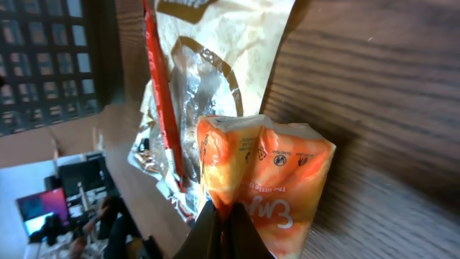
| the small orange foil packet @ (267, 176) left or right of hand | right |
